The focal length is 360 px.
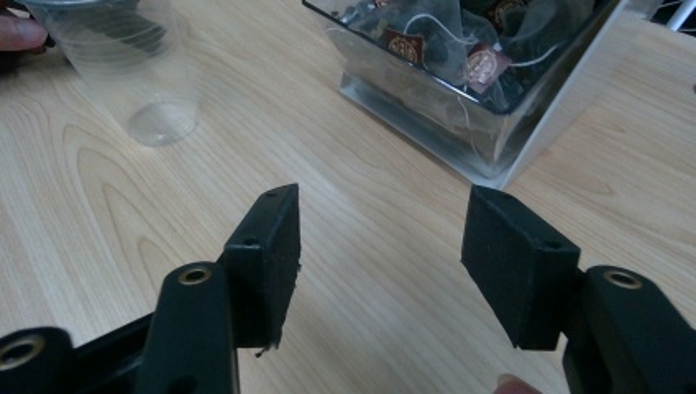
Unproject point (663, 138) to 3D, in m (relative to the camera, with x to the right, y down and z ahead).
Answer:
(0.220, -0.040, 0.246)

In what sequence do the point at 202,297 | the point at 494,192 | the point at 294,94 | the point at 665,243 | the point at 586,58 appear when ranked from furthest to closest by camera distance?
1. the point at 294,94
2. the point at 665,243
3. the point at 586,58
4. the point at 494,192
5. the point at 202,297

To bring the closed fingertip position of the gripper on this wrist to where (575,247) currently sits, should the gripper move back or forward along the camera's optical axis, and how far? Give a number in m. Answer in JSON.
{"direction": "back", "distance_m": 0.042}

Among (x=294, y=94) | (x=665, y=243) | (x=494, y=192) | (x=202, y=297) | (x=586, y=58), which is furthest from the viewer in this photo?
(x=294, y=94)

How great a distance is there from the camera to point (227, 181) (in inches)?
8.39

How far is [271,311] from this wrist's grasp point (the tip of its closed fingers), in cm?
4.8

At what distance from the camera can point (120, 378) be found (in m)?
0.062

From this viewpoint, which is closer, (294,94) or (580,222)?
(580,222)

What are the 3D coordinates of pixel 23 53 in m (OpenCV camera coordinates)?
(-0.264, -0.117, 0.290)

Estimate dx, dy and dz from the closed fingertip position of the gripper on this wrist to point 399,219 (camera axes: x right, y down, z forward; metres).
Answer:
(0.020, 0.006, 0.087)

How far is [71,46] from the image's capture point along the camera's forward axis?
16.9cm

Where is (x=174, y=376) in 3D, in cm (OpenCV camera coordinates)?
(-2.2, 2.4, 4.6)

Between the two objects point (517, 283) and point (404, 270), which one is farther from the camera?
point (404, 270)

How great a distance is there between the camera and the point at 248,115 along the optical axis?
24.9 cm

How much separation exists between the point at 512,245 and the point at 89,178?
9.20 inches

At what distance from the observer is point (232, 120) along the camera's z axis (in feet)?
0.805

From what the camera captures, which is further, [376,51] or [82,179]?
[82,179]

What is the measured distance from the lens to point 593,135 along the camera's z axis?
0.246 metres

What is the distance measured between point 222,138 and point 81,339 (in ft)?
0.436

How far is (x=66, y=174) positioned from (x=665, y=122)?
0.404 m

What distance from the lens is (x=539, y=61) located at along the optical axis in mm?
154

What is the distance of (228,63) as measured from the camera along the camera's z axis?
0.944ft

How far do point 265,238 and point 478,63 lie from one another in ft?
0.451

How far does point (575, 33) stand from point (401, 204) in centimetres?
11.2

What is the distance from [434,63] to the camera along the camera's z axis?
0.171 meters

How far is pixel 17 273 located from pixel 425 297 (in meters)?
0.201

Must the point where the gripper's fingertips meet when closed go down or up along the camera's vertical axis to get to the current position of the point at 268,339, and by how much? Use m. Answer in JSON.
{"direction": "down", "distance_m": 0.024}
